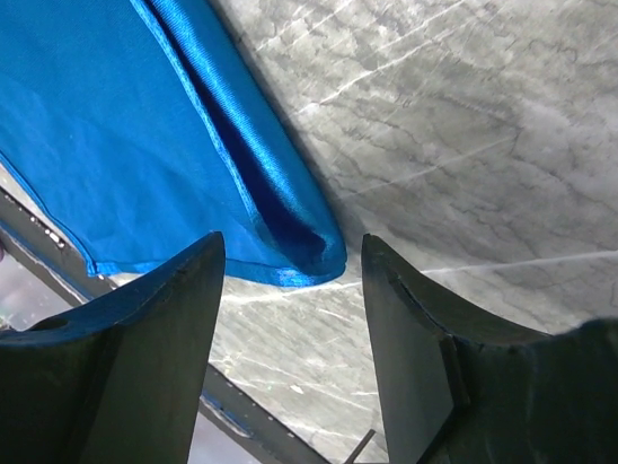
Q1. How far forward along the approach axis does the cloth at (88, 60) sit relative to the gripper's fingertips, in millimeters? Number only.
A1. 73

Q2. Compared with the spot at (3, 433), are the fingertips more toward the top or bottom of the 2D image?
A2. top

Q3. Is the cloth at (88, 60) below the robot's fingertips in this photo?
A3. no

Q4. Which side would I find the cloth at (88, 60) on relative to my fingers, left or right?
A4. left

